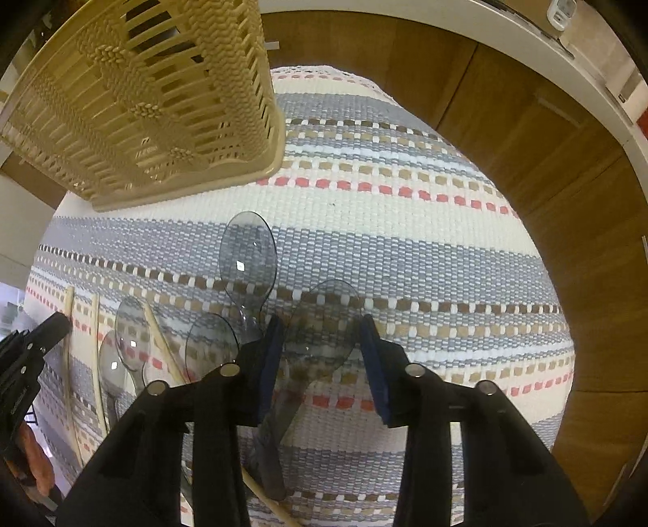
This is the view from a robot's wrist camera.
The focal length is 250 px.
Prompt: What distance separates the point at (329, 245) from the camera?
A) 46.9 centimetres
B) 21.0 centimetres
C) 14.1 centimetres
D) 31.4 centimetres
Response: C

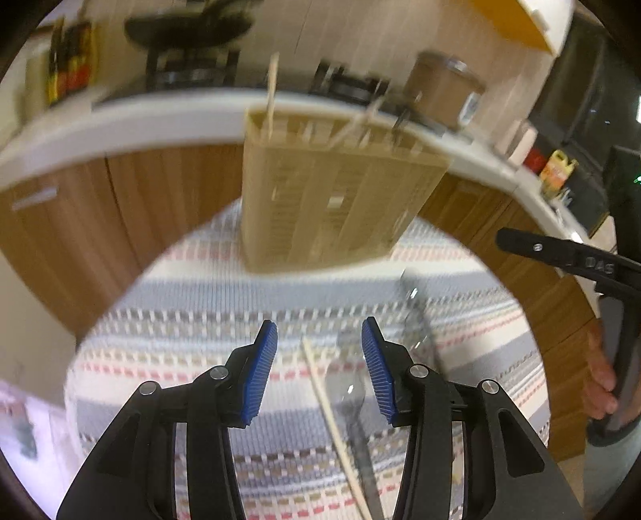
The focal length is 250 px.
Prompt: What distance separates the point at (167, 281) from the camera?
A) 21.5 centimetres
B) 10.7 centimetres
C) 5.3 centimetres
D) 2.7 centimetres
Response: A

